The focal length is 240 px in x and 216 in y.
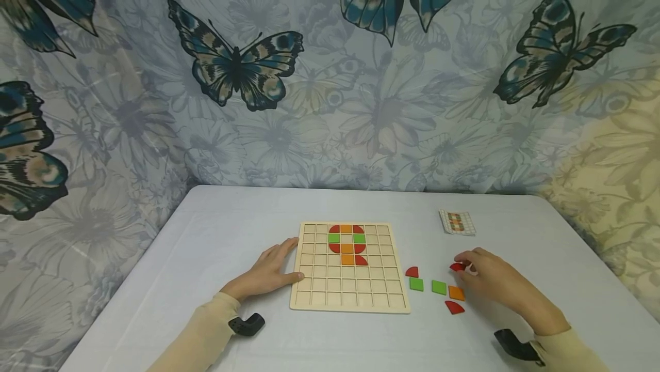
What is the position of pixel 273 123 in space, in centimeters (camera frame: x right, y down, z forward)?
(-11.5, -16.3, 56.6)

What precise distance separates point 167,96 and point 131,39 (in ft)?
0.389

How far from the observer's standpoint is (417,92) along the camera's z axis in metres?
0.493

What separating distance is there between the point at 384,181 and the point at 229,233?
0.434 meters

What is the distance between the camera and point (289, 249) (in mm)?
517

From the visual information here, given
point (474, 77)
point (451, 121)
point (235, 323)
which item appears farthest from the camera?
point (451, 121)

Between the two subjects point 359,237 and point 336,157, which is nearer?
point 359,237

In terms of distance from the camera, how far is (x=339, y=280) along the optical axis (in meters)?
0.490

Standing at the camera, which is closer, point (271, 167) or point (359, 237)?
point (359, 237)

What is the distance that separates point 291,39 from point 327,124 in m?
0.205

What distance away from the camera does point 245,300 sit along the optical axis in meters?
0.458

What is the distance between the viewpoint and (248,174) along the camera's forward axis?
2.279 feet

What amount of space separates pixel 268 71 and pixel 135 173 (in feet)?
1.239

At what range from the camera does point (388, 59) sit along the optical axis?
0.445 meters

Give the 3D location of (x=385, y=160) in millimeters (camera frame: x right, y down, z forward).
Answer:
(165, -73, 631)

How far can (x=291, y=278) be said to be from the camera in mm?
475

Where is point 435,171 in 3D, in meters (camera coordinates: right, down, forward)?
(0.308, -0.042, 0.656)

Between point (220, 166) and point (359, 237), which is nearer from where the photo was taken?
point (359, 237)

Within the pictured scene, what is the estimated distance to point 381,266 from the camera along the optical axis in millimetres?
508

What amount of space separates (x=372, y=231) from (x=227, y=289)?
1.105 ft

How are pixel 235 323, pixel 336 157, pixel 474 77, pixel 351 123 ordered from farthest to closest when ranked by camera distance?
pixel 336 157
pixel 351 123
pixel 474 77
pixel 235 323

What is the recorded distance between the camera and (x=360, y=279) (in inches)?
19.24

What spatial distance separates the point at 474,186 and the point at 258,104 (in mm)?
644
